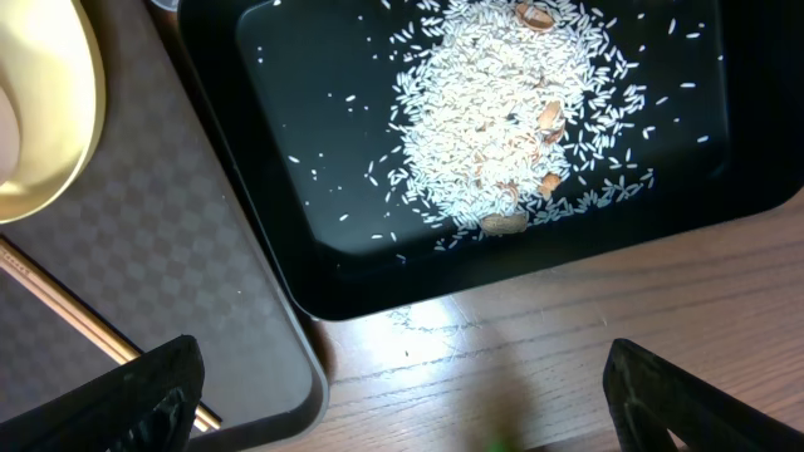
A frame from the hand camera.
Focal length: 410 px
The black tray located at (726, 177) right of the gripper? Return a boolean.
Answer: true
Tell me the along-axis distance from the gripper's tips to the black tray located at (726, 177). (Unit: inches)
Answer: 6.1 inches
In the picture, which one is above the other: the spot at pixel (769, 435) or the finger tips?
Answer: the finger tips
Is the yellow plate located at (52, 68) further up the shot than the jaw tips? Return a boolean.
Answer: true
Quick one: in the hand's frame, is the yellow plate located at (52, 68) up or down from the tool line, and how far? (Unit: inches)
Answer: up by 2.2 inches
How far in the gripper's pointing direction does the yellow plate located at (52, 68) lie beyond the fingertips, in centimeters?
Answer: 17.4 centimeters
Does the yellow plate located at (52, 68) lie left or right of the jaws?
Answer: left
